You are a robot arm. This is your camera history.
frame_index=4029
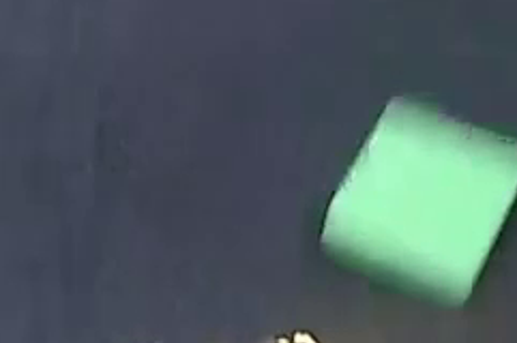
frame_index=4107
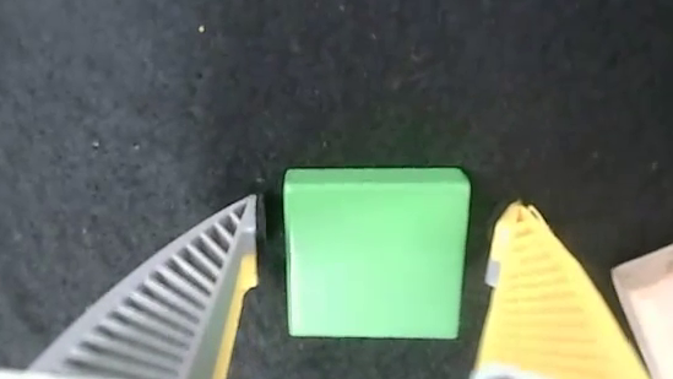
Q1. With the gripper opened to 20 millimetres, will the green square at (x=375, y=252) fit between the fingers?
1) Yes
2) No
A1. 2) No

